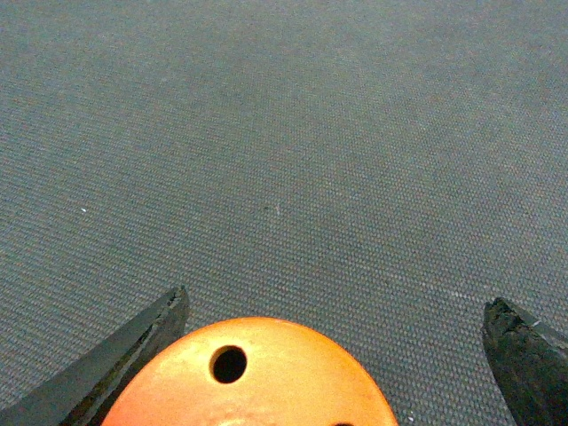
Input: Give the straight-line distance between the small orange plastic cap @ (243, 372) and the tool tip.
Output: Approximately 4.0 cm
